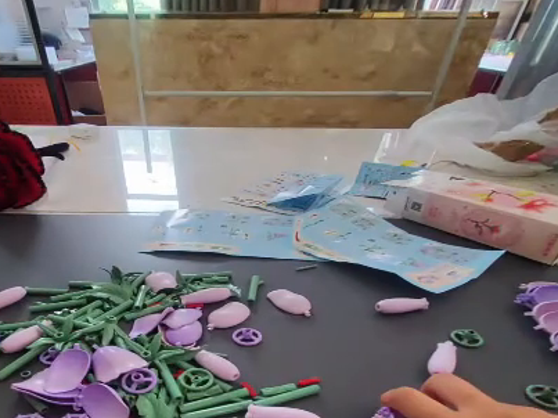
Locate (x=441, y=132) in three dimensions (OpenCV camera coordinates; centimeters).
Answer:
(29.1, -17.1, 94.8)

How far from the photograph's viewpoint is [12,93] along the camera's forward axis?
306.3cm

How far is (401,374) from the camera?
0.988ft

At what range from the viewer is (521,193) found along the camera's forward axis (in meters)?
0.561

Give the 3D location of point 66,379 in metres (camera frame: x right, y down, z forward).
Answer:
(-0.143, 0.149, 0.249)

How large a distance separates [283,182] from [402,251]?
0.290 metres

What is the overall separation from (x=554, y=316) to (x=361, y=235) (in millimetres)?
219

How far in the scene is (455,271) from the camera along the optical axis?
1.512 feet

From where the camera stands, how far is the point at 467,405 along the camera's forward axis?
21.6cm

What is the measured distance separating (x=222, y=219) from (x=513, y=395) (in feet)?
1.279

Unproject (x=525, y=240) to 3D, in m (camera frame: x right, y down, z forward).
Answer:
(0.251, 0.050, 0.502)

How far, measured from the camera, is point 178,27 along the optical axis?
2.330m

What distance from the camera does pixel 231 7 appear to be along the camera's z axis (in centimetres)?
246.8

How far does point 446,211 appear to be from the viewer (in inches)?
22.03

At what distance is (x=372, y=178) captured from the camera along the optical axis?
0.718 meters
